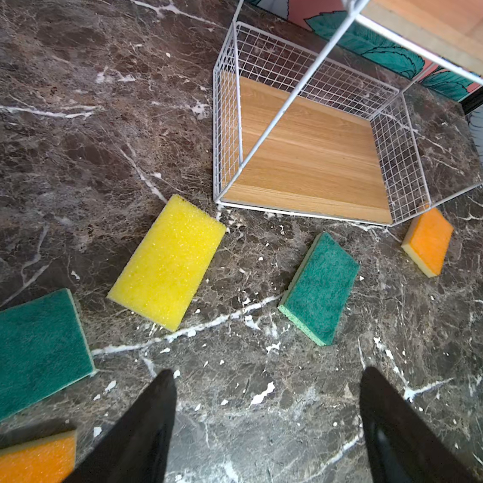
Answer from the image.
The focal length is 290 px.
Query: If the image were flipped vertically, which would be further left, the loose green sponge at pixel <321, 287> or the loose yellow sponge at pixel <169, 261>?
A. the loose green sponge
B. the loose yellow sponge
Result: B
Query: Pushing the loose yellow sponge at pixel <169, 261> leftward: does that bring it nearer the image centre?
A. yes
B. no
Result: B
